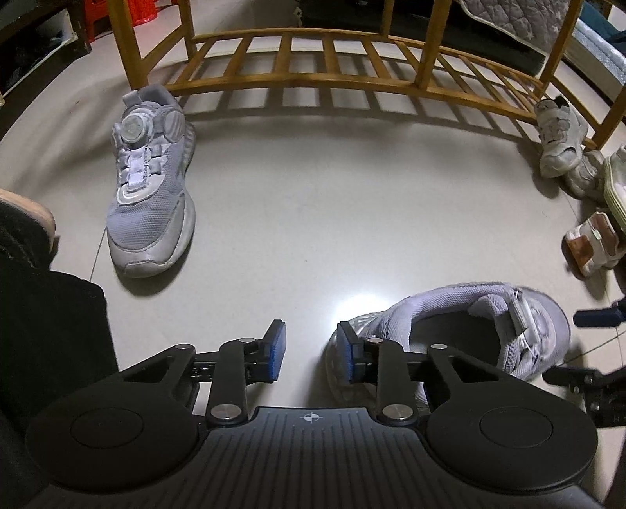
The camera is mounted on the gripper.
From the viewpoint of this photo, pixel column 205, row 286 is 0.226 meters away.
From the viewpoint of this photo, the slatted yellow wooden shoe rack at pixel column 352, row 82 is 0.303 meters away.
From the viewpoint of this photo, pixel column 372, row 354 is 0.103 meters away.
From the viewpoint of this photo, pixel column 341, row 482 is 0.041 meters away.
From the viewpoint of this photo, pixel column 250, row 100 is 0.355 meters away.
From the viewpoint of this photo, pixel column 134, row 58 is 0.240 meters away.
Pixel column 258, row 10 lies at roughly 0.650 meters from the camera.
